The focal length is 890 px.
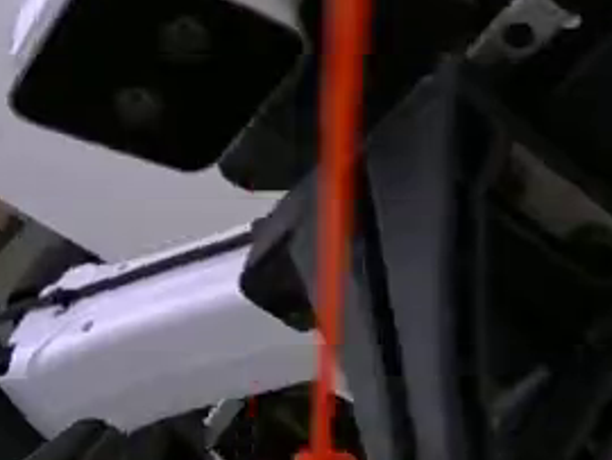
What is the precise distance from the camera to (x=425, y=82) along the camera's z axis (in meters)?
0.153

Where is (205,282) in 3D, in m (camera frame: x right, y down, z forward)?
(-0.036, 0.018, 0.332)

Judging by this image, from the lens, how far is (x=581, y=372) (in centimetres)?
15.1

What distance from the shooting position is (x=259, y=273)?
7.49 inches

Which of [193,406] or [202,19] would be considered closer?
[202,19]

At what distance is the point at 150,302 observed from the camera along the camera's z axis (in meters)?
0.345

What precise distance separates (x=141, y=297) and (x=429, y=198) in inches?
8.97

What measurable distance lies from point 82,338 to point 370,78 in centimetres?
20.9

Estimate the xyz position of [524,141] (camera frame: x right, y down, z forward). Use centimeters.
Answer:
(3.8, -1.5, 15.1)

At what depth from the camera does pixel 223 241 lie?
34.7cm

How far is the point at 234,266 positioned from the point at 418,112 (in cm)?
18.7

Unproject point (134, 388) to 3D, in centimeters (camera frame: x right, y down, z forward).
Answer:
(-6.4, 5.9, 35.5)

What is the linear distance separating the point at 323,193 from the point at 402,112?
0.025 metres

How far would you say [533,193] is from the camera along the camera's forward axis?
0.155 metres

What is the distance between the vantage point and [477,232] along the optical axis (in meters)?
0.138

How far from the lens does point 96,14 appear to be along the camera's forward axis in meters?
0.149

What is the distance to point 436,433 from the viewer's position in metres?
0.122

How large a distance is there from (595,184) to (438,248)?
4.1cm

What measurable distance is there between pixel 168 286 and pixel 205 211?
58.8cm
